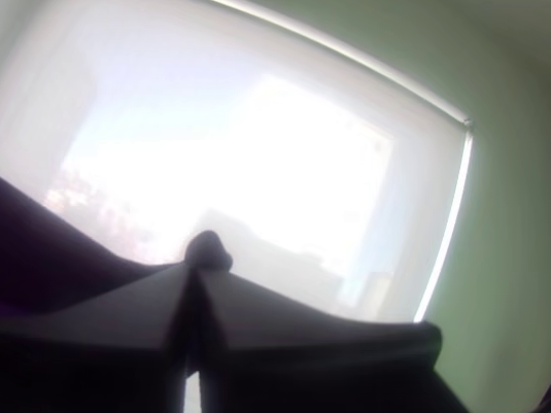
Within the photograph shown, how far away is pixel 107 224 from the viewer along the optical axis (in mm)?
730

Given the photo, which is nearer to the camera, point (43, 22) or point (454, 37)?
point (43, 22)

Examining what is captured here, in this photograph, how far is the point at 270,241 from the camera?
2.636 ft

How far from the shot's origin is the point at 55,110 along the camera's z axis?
28.11 inches

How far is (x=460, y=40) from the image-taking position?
3.190 ft

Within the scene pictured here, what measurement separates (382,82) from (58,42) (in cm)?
87.5

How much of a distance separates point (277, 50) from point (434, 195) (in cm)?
56.4

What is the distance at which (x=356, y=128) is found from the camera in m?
0.865

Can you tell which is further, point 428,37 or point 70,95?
point 428,37

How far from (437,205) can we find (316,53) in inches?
20.38

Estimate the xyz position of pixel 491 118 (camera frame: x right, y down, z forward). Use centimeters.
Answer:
(72.1, -25.6, 97.1)

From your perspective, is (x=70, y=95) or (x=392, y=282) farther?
(x=392, y=282)

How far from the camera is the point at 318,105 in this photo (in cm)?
84.6

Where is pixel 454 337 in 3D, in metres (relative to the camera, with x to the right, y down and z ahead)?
(0.552, 0.388, 0.909)

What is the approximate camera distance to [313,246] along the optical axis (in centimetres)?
82.5

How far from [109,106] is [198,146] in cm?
23.6

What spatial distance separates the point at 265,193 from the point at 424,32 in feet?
2.368

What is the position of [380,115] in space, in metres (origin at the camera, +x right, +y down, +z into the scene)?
(0.283, -0.228, 0.882)

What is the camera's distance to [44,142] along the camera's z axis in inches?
27.80

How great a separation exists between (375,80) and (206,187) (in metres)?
0.530

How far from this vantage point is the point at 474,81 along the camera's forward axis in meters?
0.966
